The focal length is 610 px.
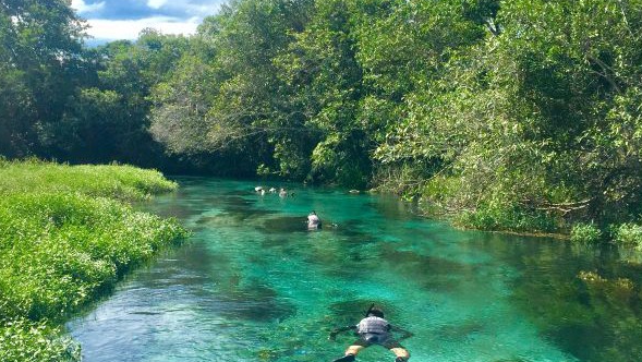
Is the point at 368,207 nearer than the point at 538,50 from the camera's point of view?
No

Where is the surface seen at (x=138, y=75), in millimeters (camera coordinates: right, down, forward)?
(-16792, -9700, 55426)

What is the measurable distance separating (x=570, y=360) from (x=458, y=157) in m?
12.1

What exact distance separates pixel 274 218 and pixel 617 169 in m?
13.5

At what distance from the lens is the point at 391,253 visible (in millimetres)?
19227

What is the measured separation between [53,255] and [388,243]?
11029mm

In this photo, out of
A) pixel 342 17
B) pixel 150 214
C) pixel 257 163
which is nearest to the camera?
pixel 150 214

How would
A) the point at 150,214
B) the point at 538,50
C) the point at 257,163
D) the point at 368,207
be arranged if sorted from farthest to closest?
the point at 257,163 > the point at 368,207 > the point at 150,214 > the point at 538,50

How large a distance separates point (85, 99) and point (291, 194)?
23.4 m

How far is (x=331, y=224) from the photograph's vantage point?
975 inches

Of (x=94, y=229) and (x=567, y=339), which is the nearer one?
(x=567, y=339)

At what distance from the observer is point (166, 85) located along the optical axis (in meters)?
47.9

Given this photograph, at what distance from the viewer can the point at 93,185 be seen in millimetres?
27526

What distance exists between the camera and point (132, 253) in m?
16.7

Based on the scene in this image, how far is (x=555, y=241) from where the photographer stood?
20.6 metres

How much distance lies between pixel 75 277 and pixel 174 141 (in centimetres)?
3236

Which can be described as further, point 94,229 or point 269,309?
point 94,229

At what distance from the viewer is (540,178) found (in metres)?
20.5

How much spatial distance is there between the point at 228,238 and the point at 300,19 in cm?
2642

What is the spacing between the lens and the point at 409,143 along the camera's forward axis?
958 inches

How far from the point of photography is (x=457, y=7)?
30144mm

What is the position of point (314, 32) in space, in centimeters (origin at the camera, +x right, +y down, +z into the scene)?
(-44, -990, 4015)

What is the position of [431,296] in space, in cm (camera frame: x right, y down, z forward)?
(259, 271, 1450)
